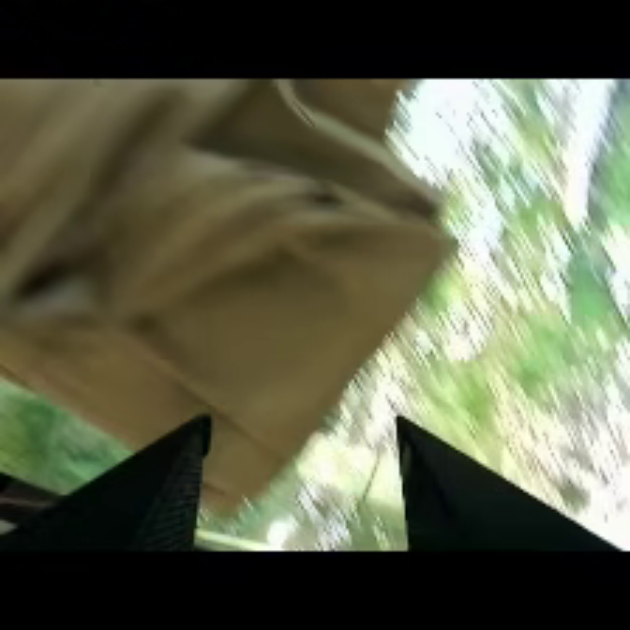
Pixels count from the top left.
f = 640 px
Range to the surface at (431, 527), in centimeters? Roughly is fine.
14 cm
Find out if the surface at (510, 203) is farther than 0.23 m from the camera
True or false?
true
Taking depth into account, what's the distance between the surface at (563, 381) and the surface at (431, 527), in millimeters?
284 mm
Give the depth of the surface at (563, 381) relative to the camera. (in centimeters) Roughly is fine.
38 cm
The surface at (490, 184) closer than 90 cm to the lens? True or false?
true
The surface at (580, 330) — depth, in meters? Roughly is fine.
0.38 m
